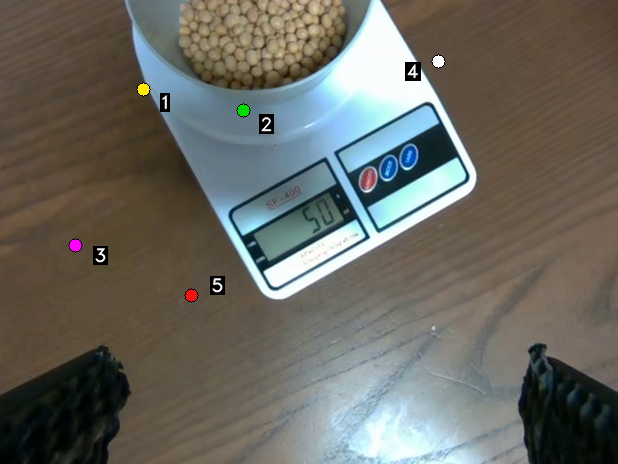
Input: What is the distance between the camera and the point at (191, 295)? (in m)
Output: about 0.266 m
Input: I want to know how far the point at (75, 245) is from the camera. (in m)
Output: about 0.270 m
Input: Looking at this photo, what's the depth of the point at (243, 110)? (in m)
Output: about 0.222 m
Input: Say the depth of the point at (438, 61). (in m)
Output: about 0.275 m
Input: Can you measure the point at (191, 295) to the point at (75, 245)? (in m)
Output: about 0.080 m
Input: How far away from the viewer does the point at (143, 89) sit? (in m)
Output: about 0.277 m
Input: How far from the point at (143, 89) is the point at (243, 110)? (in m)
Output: about 0.096 m
